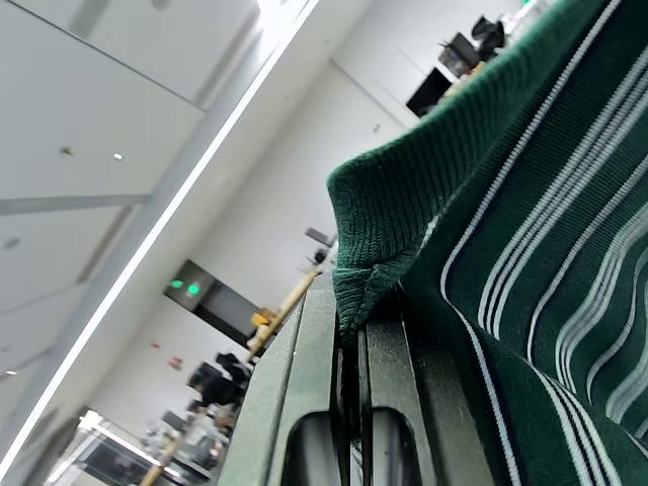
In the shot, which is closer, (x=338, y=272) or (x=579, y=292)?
(x=338, y=272)

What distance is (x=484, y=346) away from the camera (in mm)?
76

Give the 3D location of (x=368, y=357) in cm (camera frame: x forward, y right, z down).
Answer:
(6.1, 0.8, 1.9)

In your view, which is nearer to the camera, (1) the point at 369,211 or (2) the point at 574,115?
(1) the point at 369,211

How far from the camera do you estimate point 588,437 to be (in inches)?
2.88

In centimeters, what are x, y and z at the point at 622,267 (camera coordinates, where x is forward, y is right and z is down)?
(12.4, 11.9, 0.3)

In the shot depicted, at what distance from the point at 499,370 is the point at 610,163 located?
8.7cm

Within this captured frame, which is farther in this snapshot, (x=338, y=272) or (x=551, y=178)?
(x=551, y=178)

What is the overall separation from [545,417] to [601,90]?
10.0 centimetres

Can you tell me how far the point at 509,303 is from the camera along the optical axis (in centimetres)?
12.0

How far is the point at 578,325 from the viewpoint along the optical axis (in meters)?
0.130

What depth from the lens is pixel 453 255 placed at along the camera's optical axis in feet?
0.348

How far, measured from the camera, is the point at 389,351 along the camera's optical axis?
61mm

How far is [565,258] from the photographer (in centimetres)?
11.9

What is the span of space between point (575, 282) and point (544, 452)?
0.081 meters

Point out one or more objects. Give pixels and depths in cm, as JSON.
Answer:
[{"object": "striped cloth", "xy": [547, 305], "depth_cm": 12.5}]

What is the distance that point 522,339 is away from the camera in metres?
0.125

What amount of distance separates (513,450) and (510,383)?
0.014m
